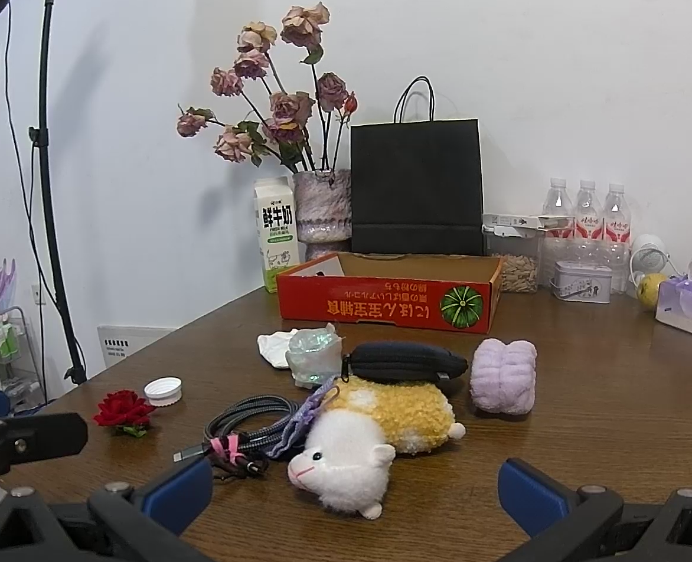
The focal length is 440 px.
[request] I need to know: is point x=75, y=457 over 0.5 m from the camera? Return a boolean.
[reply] false
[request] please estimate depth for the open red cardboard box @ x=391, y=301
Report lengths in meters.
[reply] roughly 0.610 m
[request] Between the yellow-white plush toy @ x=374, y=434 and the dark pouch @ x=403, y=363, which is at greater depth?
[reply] the dark pouch
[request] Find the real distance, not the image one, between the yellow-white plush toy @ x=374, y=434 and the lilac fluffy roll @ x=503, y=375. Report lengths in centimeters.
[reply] roughly 13.9 cm
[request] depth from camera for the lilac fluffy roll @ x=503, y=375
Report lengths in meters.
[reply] roughly 0.345 m
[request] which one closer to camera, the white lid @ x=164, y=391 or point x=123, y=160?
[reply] the white lid @ x=164, y=391
